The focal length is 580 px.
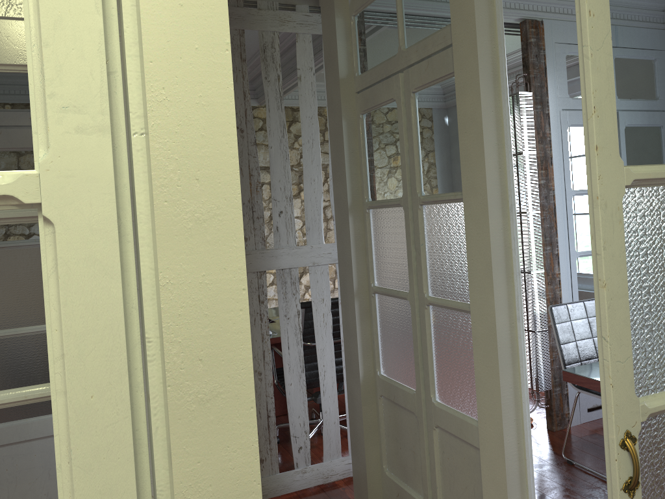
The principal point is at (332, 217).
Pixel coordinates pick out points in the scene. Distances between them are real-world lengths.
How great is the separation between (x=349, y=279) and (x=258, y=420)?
96 centimetres

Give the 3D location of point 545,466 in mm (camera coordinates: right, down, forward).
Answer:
(1248, 1464, 3375)

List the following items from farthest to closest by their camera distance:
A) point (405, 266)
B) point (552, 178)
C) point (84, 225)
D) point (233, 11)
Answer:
point (552, 178), point (233, 11), point (405, 266), point (84, 225)

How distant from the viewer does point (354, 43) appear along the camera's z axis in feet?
9.68

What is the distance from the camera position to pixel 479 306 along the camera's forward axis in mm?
2001

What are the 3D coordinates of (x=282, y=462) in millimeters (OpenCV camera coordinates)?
(-318, 1570, 3678)

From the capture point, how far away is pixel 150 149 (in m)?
0.64

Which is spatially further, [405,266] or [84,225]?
[405,266]

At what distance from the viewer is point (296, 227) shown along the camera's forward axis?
20.8 ft

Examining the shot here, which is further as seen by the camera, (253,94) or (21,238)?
(253,94)

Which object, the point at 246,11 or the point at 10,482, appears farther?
the point at 246,11

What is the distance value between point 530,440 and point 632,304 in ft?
3.58

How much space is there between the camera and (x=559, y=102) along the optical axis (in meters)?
3.96

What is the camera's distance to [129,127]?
685 millimetres

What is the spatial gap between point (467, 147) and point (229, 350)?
4.96 ft

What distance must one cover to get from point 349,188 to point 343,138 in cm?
26

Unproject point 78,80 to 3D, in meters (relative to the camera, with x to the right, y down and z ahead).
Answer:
(-0.29, -0.15, 0.65)

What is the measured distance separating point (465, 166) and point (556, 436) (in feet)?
8.53

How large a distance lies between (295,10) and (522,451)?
255 centimetres

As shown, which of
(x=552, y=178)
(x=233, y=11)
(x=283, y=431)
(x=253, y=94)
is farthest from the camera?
(x=253, y=94)

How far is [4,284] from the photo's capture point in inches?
106

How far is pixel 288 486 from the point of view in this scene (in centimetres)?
322

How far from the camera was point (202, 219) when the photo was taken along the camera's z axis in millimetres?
660
